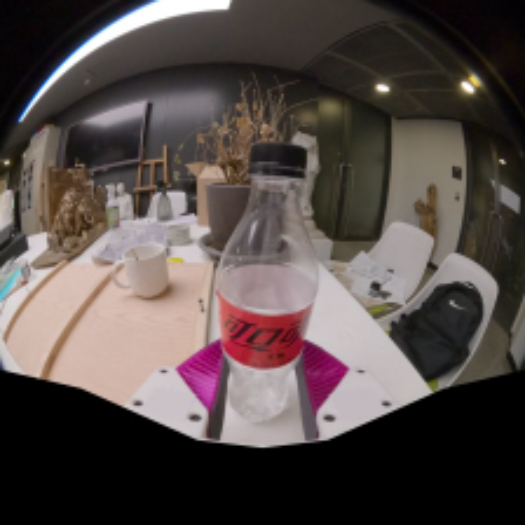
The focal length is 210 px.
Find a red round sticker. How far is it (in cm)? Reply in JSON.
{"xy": [251, 341], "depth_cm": 9.7}
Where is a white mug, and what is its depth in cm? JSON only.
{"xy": [146, 266], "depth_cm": 32.1}
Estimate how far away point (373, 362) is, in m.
0.244
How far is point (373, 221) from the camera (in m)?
3.486
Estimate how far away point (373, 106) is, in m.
2.491
